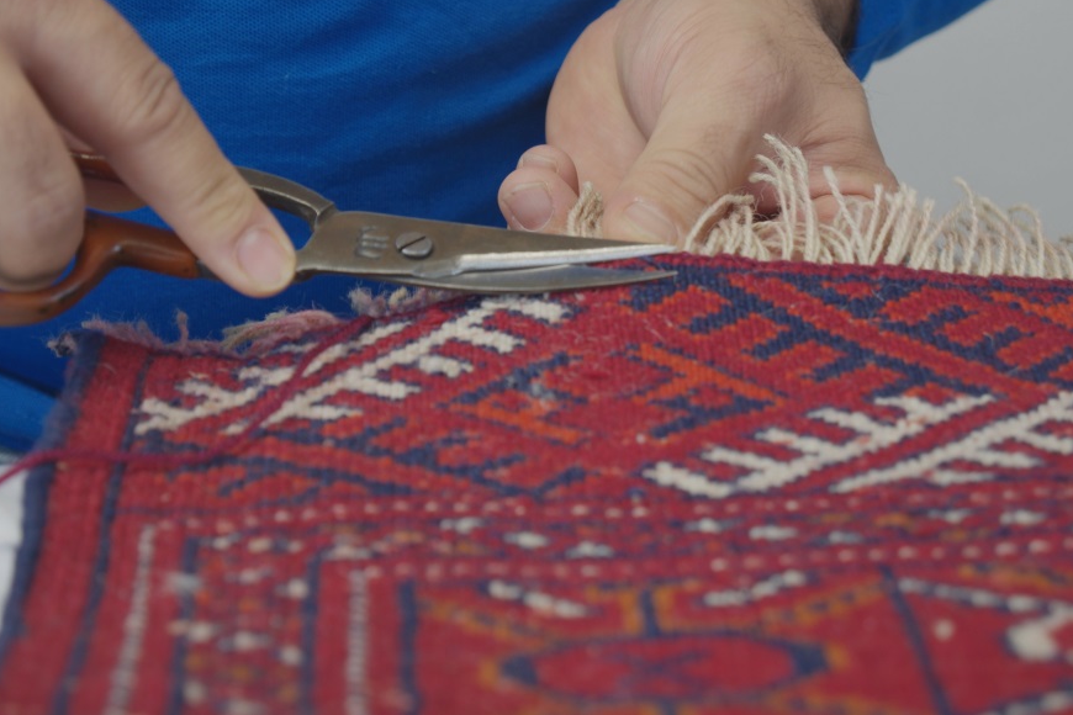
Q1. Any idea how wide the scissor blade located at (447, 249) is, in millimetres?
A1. Around 14 millimetres

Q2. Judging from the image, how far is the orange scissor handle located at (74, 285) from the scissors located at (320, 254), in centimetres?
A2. Around 6.1 centimetres

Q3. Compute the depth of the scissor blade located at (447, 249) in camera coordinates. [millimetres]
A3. Around 459 millimetres

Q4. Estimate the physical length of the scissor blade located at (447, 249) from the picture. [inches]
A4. Around 3.7 inches

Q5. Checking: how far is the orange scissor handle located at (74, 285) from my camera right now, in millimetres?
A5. Around 433 millimetres

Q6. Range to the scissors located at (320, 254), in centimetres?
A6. Around 45.2 centimetres

